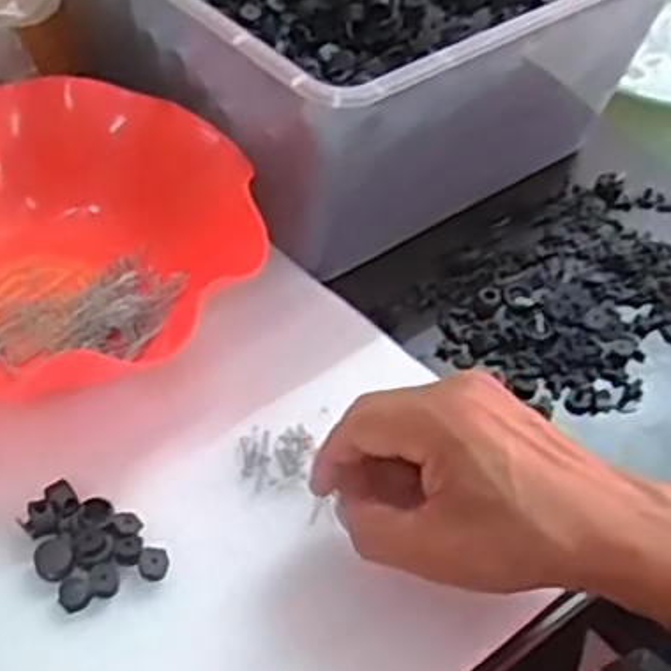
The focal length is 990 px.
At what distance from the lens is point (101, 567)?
0.41 m

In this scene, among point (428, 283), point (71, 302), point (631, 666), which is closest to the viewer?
point (631, 666)

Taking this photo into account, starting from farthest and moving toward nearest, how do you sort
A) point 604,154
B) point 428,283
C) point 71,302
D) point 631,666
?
point 604,154, point 428,283, point 71,302, point 631,666

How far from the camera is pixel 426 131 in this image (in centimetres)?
52.8

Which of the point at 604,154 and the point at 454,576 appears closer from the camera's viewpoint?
the point at 454,576

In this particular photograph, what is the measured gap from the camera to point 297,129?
0.51m

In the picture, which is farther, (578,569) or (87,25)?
(87,25)

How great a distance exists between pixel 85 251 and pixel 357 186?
16.0 cm

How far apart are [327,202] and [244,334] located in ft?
0.27

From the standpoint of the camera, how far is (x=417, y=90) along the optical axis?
0.50 meters

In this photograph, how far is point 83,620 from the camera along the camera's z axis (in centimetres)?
40.6

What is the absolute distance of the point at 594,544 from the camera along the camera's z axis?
372 millimetres

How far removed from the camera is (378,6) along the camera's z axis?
64.1cm

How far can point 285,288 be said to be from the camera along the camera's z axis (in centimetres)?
56.0

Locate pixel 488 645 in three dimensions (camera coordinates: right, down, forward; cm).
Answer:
(6.4, 13.2, 41.7)

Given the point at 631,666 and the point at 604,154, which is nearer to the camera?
the point at 631,666

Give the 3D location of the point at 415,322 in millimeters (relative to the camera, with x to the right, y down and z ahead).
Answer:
(44, -7, 568)

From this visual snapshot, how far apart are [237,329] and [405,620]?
18.8 cm

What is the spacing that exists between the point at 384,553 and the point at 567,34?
34.9 cm

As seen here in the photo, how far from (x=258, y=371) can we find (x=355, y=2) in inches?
10.47

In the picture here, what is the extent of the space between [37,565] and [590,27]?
0.44 metres

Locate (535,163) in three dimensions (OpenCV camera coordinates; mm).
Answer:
(126, -108, 664)

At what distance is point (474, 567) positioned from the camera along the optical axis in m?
0.38
